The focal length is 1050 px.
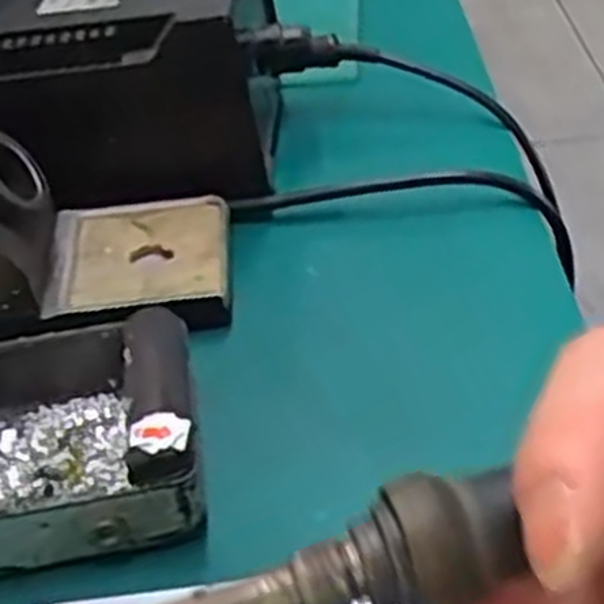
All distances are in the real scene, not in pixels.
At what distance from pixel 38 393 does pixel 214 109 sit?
0.13 m

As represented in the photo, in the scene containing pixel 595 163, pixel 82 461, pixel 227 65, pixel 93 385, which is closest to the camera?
pixel 82 461

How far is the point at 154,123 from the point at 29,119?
5.0 centimetres

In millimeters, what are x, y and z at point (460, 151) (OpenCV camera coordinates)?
(75, -71, 491)

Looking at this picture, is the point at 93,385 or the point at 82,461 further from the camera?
the point at 93,385

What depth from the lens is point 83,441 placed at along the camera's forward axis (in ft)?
1.10

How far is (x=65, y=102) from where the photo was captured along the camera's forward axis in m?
0.42

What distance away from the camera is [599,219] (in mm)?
1615

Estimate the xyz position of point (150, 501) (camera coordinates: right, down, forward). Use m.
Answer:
(-0.044, 0.058, 0.303)

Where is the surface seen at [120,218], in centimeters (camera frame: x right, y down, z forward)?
(-7.5, -3.5, 43.7)

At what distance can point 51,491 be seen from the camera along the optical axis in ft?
1.08

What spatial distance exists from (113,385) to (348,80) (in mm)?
239

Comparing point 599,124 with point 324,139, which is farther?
point 599,124

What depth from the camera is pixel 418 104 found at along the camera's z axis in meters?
0.50

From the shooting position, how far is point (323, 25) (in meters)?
0.62

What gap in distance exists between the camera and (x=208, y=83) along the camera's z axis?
0.41 metres

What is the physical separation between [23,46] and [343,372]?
0.592ft

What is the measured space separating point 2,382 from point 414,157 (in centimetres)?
22.4

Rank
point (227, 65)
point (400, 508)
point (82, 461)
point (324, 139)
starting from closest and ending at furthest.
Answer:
point (400, 508) < point (82, 461) < point (227, 65) < point (324, 139)

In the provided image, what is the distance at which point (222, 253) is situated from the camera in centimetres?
41.1

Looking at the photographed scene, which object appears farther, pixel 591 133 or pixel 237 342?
pixel 591 133

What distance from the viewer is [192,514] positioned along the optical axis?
0.31 meters

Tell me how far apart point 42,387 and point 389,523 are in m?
0.23
